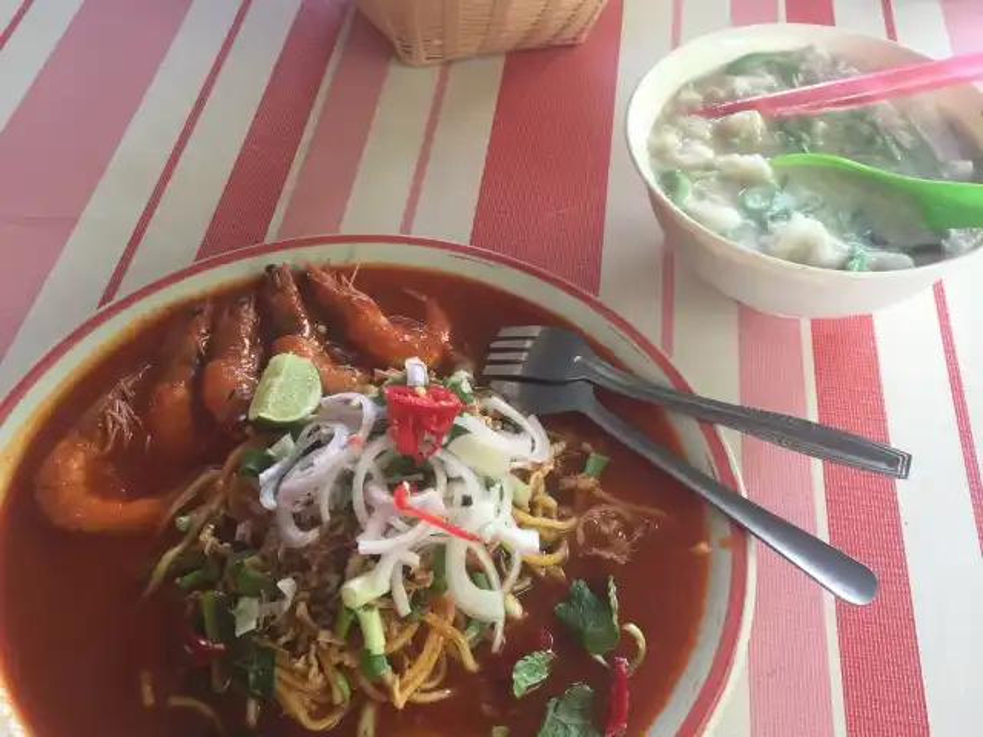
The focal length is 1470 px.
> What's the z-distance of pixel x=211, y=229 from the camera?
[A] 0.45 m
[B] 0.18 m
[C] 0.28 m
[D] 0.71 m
[D]
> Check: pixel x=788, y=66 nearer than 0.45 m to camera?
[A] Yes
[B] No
[B]
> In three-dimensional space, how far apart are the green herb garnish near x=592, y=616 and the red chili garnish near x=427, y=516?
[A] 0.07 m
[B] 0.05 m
[A]
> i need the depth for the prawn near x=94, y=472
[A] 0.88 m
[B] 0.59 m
[B]
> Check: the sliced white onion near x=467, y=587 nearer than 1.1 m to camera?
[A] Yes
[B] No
[A]
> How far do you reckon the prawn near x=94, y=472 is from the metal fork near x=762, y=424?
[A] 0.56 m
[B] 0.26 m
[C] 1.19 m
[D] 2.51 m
[B]
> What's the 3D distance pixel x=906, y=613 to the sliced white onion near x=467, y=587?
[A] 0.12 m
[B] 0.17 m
[B]
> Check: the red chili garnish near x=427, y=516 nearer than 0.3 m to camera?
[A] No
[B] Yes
[A]
